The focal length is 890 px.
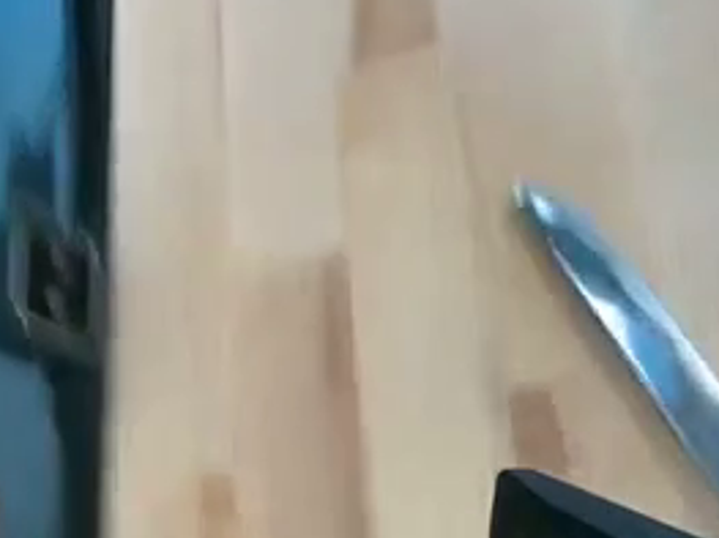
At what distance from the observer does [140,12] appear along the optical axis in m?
0.387

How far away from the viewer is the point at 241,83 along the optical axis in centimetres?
35.2

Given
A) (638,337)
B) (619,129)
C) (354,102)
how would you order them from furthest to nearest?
(354,102)
(619,129)
(638,337)

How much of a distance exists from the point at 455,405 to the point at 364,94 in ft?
0.394

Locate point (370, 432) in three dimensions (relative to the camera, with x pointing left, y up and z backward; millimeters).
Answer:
(-3, -52, -281)

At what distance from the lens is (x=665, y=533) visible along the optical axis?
91 mm

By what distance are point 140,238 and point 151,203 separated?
1.5 centimetres

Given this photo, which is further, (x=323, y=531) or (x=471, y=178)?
(x=471, y=178)

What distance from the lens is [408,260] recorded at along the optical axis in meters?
0.300

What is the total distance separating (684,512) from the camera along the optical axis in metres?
0.247

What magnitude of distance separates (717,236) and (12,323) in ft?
0.703

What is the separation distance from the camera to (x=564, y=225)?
28.7cm

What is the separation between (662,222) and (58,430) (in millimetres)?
214

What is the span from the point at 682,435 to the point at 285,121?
17.2cm

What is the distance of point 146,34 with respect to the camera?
1.249ft

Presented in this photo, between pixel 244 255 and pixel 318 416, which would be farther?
pixel 244 255

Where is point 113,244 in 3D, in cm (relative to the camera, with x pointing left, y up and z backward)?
(9.7, 1.0, -34.3)

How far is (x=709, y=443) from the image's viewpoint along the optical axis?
250 mm

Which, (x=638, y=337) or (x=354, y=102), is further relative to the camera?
(x=354, y=102)

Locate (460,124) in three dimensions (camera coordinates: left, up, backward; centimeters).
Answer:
(-3.1, 4.7, -31.4)

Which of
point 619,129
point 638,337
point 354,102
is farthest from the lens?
point 354,102

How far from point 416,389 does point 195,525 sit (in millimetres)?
86

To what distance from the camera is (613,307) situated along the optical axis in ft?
0.893
